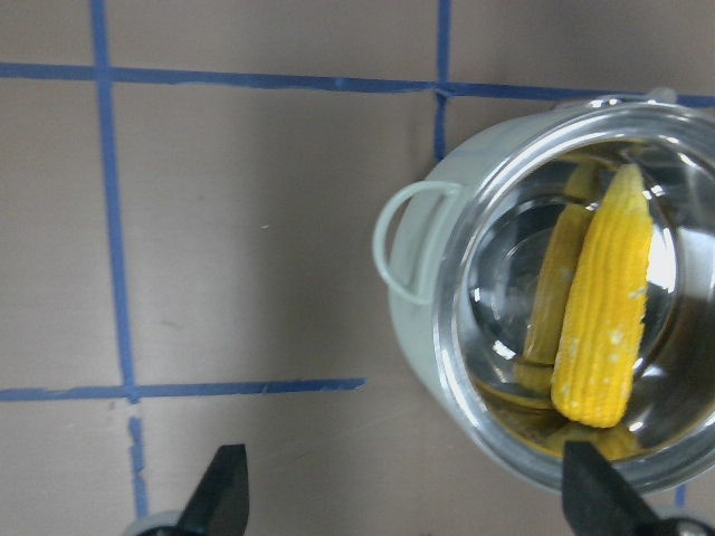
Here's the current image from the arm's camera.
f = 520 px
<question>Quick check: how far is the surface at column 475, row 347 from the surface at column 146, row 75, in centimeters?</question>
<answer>33.2</answer>
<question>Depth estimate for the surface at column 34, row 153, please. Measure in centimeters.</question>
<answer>39.3</answer>
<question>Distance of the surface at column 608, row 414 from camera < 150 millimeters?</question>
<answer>No</answer>
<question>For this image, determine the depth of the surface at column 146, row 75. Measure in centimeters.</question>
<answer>39.3</answer>
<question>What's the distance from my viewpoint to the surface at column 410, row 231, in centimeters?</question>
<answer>38.6</answer>
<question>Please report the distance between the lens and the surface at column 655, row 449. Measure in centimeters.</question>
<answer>35.7</answer>
